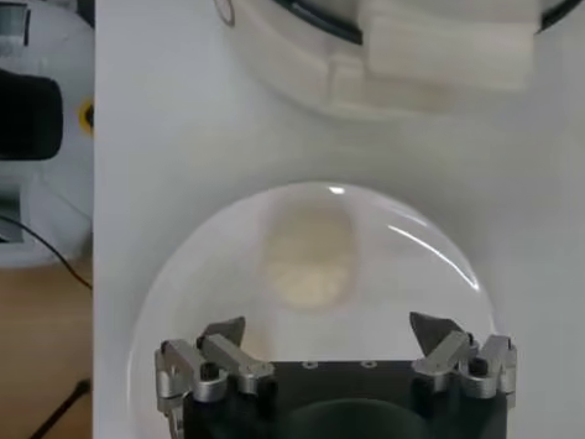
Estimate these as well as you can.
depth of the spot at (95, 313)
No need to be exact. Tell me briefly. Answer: Looks like 14 inches.
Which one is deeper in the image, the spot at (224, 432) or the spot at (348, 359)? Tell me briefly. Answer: The spot at (348, 359).
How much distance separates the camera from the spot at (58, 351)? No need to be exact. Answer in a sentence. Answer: The depth is 41 inches.
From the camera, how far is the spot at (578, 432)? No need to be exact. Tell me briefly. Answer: About 14 inches.
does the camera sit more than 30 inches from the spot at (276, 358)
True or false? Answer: false
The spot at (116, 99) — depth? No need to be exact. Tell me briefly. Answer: 14 inches or so.
